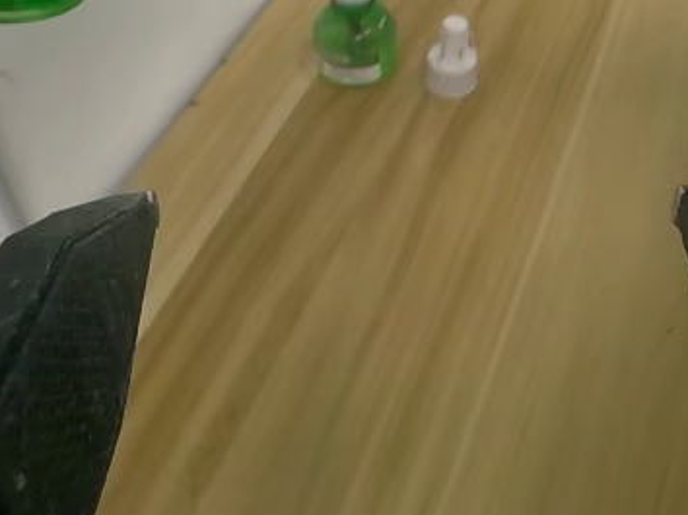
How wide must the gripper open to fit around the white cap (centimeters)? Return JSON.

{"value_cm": 2.7}

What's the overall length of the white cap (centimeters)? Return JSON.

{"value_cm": 4.4}

